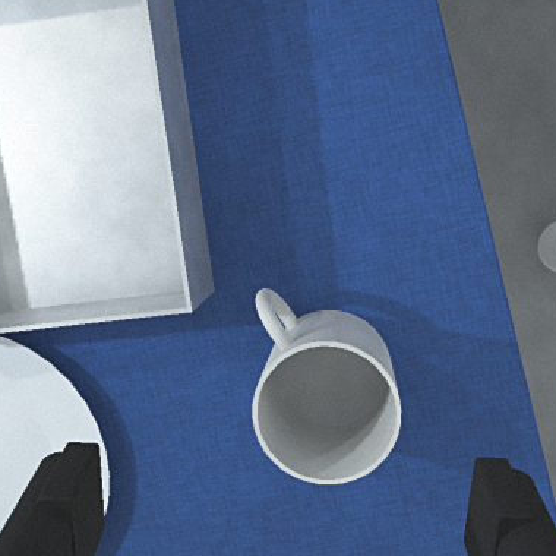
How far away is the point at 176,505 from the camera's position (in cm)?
57.2

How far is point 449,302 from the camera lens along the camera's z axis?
52.9 cm

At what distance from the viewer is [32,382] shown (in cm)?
55.5

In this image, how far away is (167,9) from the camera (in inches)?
19.42

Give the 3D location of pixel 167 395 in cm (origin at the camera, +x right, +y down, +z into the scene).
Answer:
(-8.4, 9.0, 56.0)

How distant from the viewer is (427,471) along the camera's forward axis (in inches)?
21.64

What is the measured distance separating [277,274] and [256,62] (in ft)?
0.499

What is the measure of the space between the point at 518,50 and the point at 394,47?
2.515 ft

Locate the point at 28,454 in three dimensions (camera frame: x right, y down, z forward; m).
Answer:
(-0.195, 0.138, 0.573)

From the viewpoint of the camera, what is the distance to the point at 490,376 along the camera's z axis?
21.05 inches

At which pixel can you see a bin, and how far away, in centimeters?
[32, 129], 53.6 centimeters

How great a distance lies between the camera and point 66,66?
1.728 ft

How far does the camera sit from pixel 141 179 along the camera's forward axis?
534 mm

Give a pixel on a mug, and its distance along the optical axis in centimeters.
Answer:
(324, 394), 54.4 centimeters
